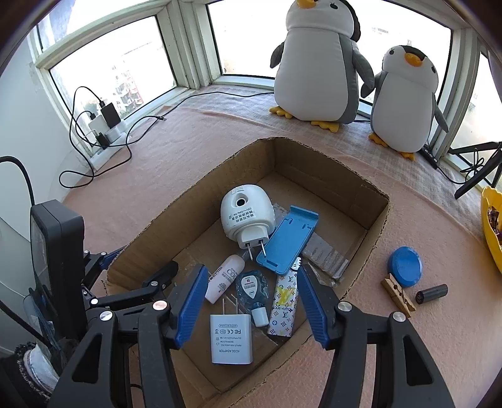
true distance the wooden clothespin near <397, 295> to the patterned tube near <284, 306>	13 cm.
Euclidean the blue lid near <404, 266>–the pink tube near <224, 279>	20 cm.
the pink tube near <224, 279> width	2 cm.
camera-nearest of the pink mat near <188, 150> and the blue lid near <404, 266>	The blue lid.
